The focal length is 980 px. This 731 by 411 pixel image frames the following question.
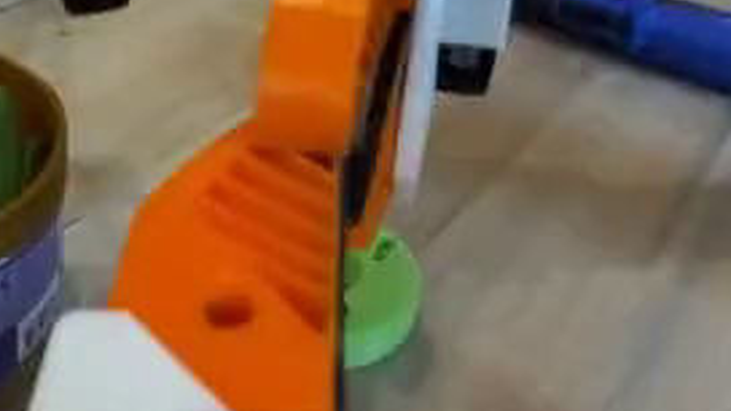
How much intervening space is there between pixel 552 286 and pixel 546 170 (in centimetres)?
9.7

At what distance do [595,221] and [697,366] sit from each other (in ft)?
0.324

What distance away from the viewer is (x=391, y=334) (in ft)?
1.265

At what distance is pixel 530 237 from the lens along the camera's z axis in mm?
474

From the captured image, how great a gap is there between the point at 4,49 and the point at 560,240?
12.95 inches

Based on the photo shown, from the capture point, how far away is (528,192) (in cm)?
50.6

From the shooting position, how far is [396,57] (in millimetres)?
235

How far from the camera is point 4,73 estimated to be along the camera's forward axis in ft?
1.153

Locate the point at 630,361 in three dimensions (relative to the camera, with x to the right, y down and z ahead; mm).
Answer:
(110, 65, 414)

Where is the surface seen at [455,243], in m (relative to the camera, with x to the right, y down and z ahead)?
(0.042, 0.018, 0.462)

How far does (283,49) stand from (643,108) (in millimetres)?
456

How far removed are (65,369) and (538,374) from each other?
1.033 feet

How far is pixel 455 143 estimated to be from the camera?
0.533 meters

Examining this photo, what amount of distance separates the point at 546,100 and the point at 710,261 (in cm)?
15.1

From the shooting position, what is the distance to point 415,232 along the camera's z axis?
1.527 feet

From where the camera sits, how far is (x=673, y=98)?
609 millimetres

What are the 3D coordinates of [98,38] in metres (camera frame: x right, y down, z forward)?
(-0.160, -0.100, 0.576)

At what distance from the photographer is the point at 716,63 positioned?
1.988 ft
